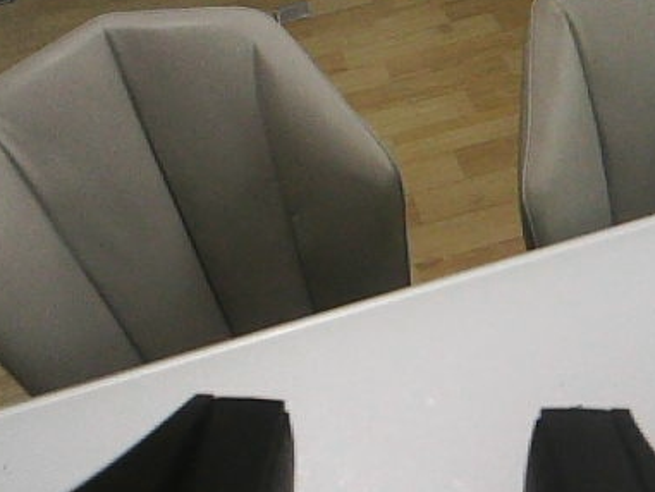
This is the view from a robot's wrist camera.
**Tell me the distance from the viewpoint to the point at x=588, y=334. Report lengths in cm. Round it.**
73

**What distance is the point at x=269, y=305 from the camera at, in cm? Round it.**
108

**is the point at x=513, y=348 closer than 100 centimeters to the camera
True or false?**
true

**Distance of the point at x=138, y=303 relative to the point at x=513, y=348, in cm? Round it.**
50

